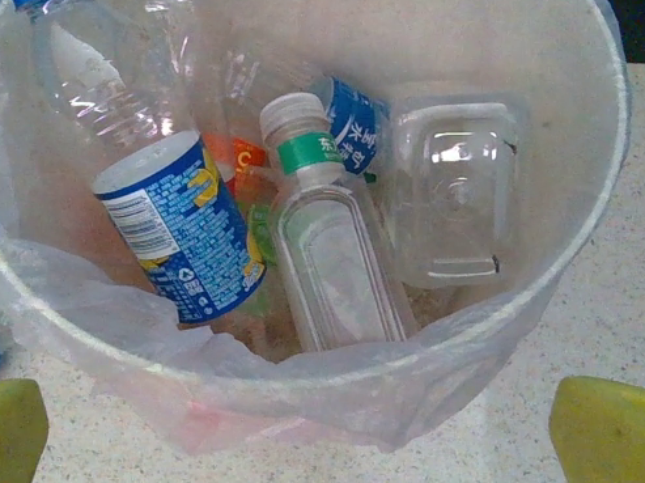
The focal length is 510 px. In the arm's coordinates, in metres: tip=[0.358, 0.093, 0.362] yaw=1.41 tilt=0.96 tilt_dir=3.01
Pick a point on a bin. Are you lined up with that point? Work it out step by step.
Bin: at (522, 326)
Spot straight below the gripper: (303, 438)
Error right in the image ≈ 0.068 m
Error up in the image ≈ 0.031 m
Image right, in the arm's axes = (cos(yaw), sin(yaw)) = (cos(1.41), sin(1.41)) = (0.160, 0.987)
Image up, in the arm's axes = (-sin(yaw), cos(yaw)) = (-0.987, 0.160)
Move = error right * image right + error up * image up = 0.068 * (0.160, 0.987) + 0.031 * (-0.987, 0.160) = (-0.020, 0.072) m
Target = tip + move = (0.358, 0.093) + (-0.020, 0.072) = (0.338, 0.165) m
Distance to move = sqrt((-0.020)^2 + 0.072^2) = 0.075 m
Lined up (within 0.02 m)? 0.075 >= 0.02, so no
